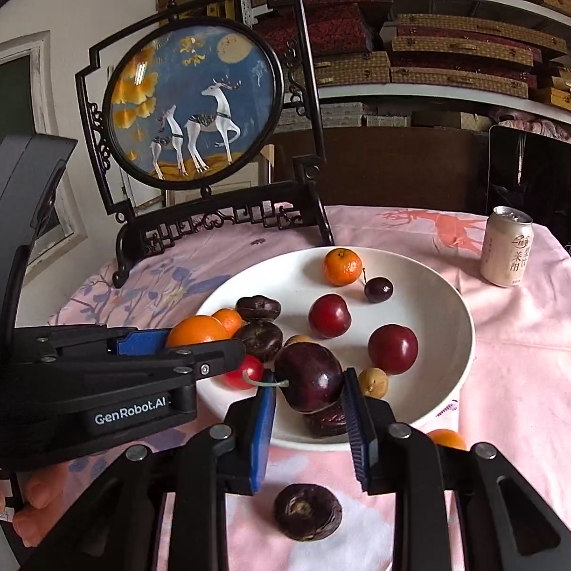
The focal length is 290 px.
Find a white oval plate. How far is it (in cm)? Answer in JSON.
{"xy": [425, 302], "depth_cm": 27.7}
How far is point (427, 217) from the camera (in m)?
0.491
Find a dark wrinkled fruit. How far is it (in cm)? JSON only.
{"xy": [308, 512], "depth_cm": 13.5}
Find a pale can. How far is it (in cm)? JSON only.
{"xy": [507, 240], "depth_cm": 27.1}
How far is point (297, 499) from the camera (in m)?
0.143
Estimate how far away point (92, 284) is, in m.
0.438
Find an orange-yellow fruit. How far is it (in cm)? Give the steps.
Pixel: (342, 264)
Endpoints: (323, 266), (362, 266)
Size in the image = 362 - 323 = 39 px
Real size ≈ 4.4 cm
Distance from the camera = focal length × real size / size in the image = 290 × 4.4 / 39 = 32.7 cm
